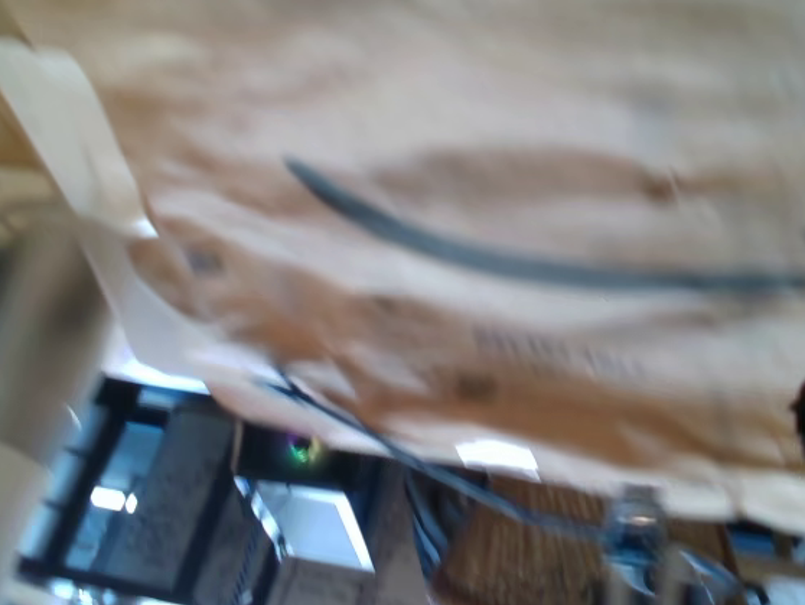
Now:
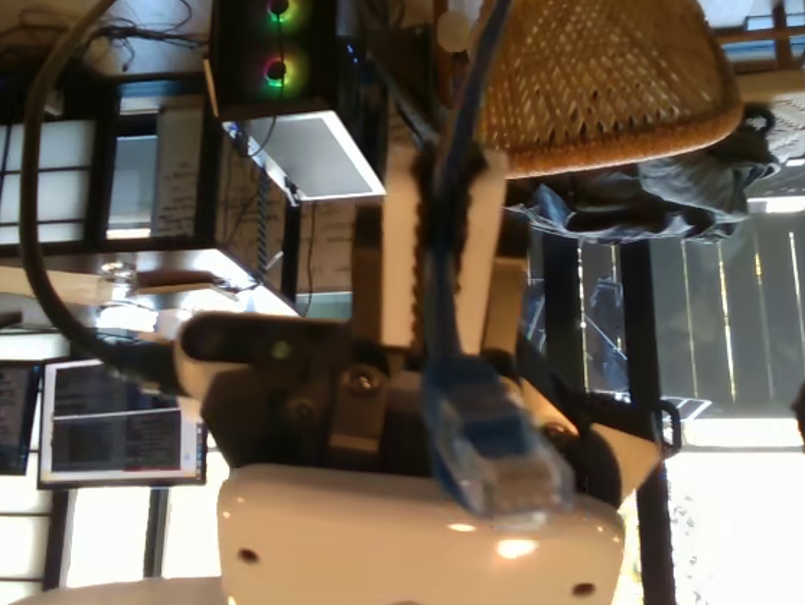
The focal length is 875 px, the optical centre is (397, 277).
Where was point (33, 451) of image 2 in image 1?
out of view
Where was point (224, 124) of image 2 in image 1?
[236, 479]
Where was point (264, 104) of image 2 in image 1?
[284, 473]
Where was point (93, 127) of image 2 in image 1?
[105, 415]
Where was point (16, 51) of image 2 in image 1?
hidden
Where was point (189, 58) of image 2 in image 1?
hidden
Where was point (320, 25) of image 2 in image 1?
hidden
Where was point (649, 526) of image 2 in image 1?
out of view
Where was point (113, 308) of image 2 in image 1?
out of view
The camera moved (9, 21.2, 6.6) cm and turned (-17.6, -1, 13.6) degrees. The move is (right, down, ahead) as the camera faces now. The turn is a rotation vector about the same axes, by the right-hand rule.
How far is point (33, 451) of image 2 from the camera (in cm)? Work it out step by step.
Match in image 1: out of view, so can't triangulate
Depth by eye ≈ 212.2 cm
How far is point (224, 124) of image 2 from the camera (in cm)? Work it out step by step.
Match in image 1: (236, 479)
Lens distortion: small
Corrected for the turn = (236, 479) rotated by (17.6, 1, -13.6) degrees = (275, 238)
Shift in y = 238 - 124 = 114 px
Pixels from centre = 238 - 277 = -39 px
Depth = (focal length × move down - pixels from centre × move ahead) / shift = (875 × 21.2 - (-39) × 6.6) / 114 = (18550 - (-257.4)) / 114 = 18807.4 / 114 = 165.0 cm
